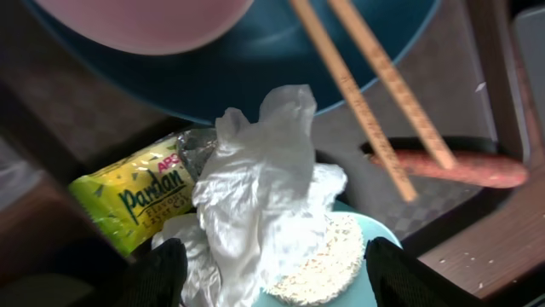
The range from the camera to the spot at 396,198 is 228mm.
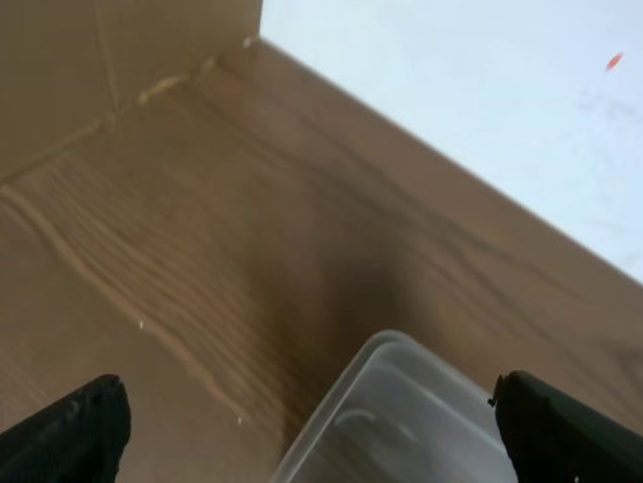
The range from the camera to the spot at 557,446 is 76mm.
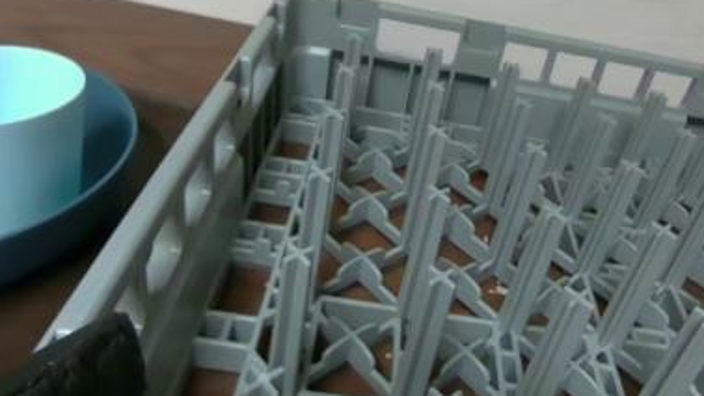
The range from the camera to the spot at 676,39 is 544mm.
